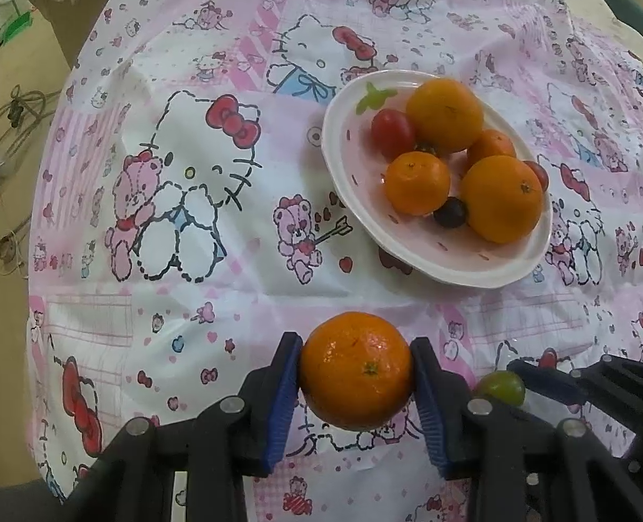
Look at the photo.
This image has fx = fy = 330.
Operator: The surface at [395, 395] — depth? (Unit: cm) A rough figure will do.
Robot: about 10 cm
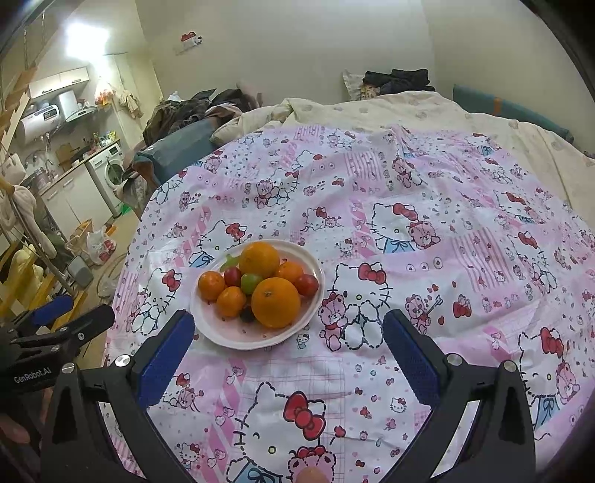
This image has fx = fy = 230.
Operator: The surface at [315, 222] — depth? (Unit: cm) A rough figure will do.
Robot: about 43 cm
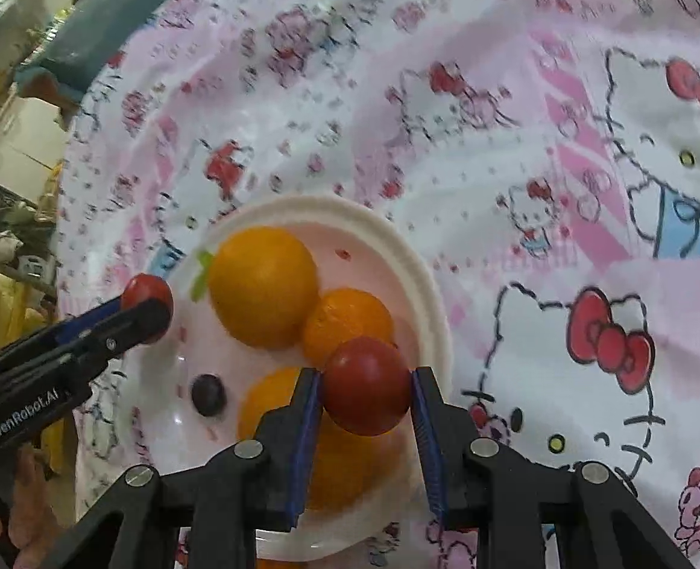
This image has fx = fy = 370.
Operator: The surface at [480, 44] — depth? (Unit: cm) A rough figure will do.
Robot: about 19 cm
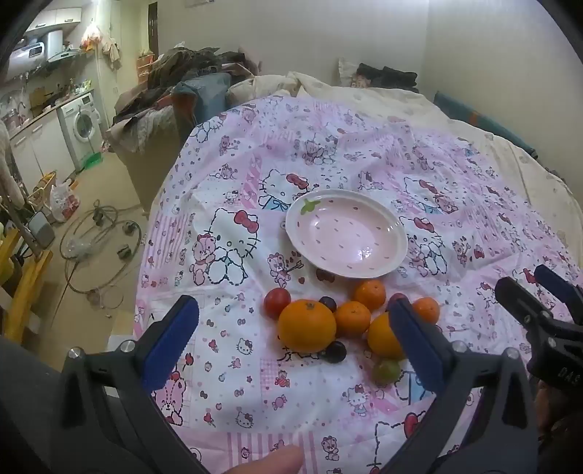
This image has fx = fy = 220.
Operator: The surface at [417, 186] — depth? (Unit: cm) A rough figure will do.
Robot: about 48 cm
